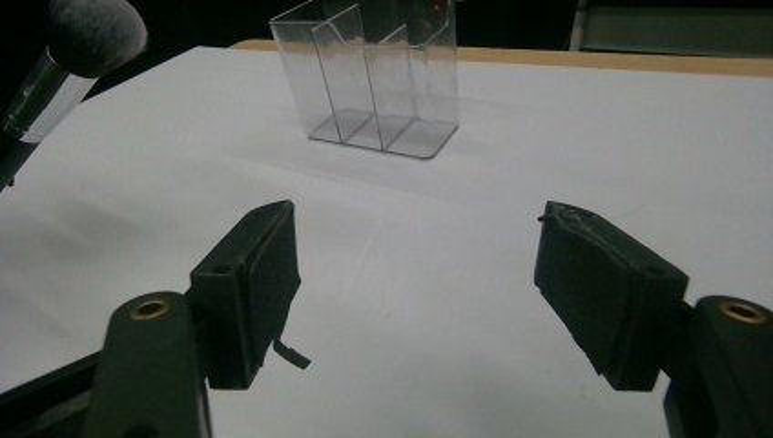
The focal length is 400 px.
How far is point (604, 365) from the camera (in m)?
0.077
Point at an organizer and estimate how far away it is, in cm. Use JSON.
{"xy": [369, 50], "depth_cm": 26.2}
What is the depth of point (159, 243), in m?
0.277
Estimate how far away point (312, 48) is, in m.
0.285
